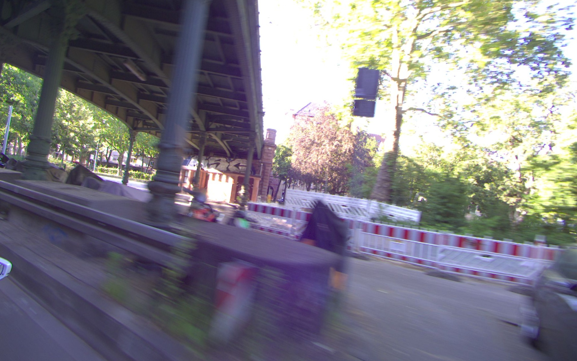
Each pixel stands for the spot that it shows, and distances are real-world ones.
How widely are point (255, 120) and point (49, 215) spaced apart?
1369 centimetres

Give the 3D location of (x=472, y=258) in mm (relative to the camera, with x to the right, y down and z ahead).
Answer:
(6215, 2276, 10089)

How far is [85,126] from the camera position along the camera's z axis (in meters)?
28.1

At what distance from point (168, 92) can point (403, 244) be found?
1004cm

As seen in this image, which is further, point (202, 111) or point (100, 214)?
point (202, 111)

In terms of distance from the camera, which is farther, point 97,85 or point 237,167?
point 237,167

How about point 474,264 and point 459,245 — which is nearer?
point 459,245

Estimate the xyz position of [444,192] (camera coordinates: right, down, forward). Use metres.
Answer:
(6.09, 0.17, 11.71)

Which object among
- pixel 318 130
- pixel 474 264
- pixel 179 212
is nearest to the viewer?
pixel 179 212

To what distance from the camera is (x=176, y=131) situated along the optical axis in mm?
3627

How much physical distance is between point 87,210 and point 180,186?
3.93 feet

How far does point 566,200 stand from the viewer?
34.4ft

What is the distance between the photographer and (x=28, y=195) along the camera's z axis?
4.47 metres

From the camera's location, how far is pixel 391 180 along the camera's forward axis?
14378 mm

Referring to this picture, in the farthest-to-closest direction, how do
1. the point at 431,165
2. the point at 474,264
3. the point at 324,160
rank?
1. the point at 431,165
2. the point at 324,160
3. the point at 474,264

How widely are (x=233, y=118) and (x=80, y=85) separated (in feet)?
27.8

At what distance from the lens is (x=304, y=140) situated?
39.0 meters

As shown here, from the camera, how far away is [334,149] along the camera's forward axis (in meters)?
33.6

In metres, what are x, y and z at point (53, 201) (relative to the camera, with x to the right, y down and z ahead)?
(-3.20, 0.17, 4.02)

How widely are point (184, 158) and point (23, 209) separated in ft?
9.51

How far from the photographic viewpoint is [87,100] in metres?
17.7

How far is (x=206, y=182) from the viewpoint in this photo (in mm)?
29639

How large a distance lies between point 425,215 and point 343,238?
365 inches
